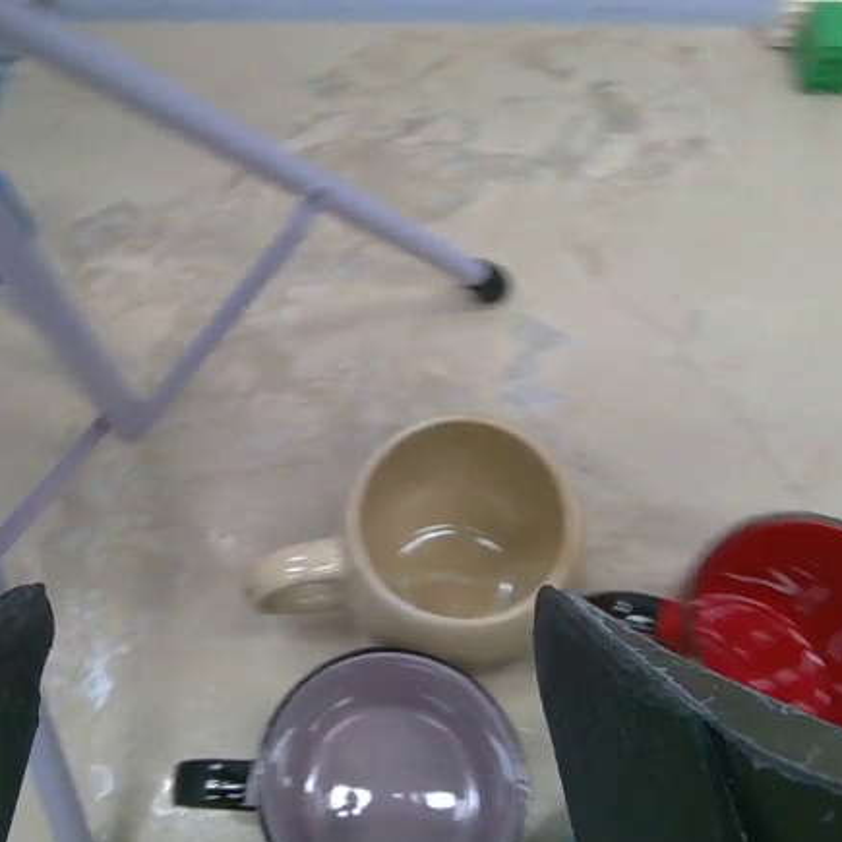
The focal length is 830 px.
> What's the sideways correction so the jaws line up with the red mug seen at (804, 614) in mm? Just the number. Use signs: + is right.
195
> Are my finger tips less than 300 mm off from the beige mug seen at (463, 533)?
Yes
> How deep is the red mug seen at (804, 614) relative to the fingertips, in the gripper's pointing direction in mm? Just the number.
96
